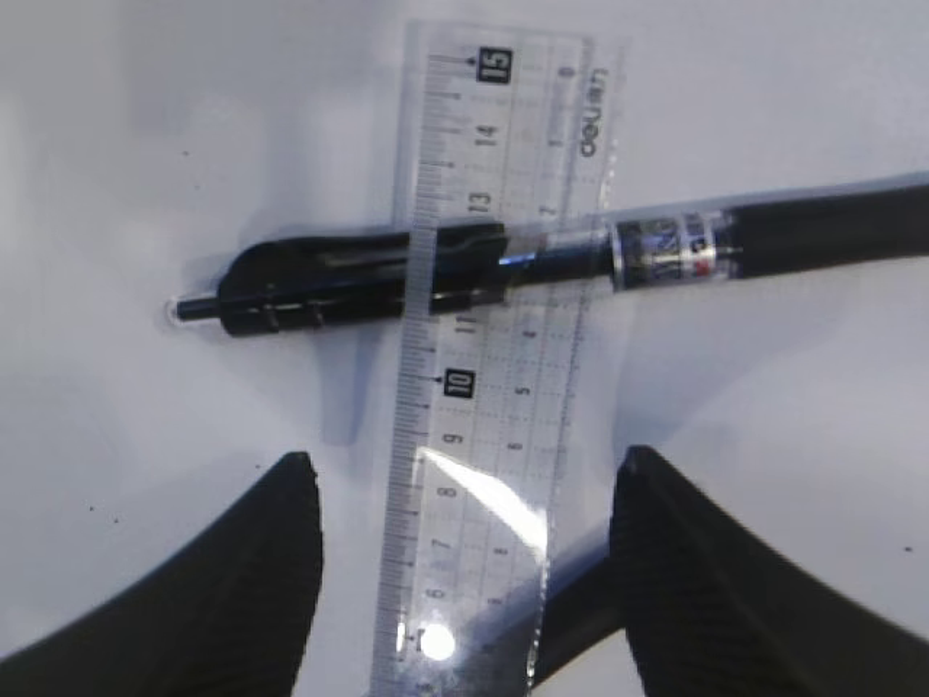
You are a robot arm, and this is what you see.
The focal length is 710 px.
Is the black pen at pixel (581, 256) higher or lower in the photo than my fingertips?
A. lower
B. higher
B. higher
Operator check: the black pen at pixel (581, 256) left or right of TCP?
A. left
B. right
B. right
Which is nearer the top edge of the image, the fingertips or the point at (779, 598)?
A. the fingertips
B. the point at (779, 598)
A. the fingertips
